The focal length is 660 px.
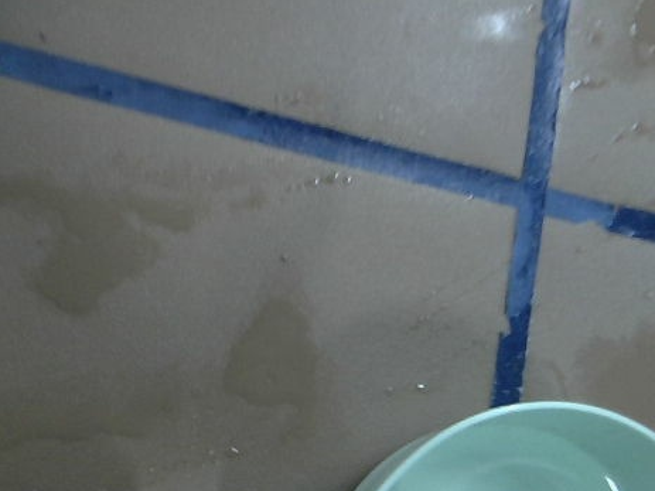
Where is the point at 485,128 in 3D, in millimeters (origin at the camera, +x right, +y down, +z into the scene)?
(51, -38, 217)

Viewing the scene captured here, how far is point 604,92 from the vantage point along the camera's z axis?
0.758 feet

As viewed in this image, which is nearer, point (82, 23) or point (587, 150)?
point (82, 23)

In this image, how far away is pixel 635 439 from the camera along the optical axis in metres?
0.167

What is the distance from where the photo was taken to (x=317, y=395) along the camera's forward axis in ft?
0.623

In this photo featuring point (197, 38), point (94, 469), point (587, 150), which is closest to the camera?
point (94, 469)

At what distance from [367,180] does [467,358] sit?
0.063 meters

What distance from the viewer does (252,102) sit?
0.198m

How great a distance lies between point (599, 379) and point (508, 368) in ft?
0.108

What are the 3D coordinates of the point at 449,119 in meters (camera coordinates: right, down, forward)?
(0.039, -0.040, 0.214)

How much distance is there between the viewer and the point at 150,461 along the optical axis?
0.176m

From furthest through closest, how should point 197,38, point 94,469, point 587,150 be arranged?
point 587,150, point 197,38, point 94,469

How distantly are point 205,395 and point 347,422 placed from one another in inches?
1.66

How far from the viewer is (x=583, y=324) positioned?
21.6cm

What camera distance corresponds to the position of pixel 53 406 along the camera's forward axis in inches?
6.76

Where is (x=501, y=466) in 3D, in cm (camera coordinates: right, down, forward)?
(5.0, 6.4, 18.8)

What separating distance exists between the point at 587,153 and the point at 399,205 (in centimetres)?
7.1

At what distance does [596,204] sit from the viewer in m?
0.224

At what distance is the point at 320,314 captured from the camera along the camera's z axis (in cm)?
19.4

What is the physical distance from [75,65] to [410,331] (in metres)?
0.124

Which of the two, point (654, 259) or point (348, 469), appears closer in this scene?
point (348, 469)

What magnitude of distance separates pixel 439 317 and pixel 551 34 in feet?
0.345
